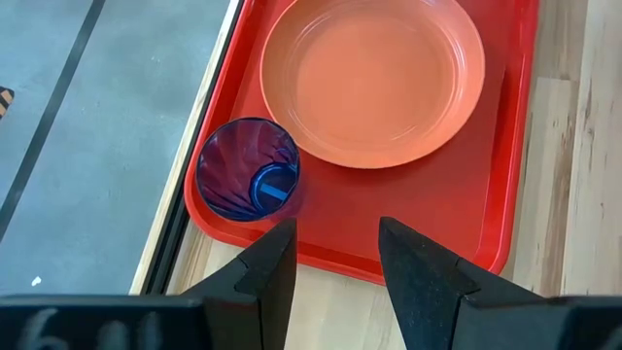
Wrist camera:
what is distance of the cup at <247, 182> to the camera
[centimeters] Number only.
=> 36.2
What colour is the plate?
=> The plate is orange.
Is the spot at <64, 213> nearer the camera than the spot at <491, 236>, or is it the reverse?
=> spot at <491, 236>
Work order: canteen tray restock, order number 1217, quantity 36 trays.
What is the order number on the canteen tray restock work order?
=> The order number is 1217.
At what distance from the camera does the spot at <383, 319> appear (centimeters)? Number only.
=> 32.9
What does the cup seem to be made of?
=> The cup seems to be made of clear, tinted plastic or glass.
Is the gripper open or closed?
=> The gripper is open, with a gap between its two fingers.
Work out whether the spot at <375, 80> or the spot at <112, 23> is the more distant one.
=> spot at <112, 23>
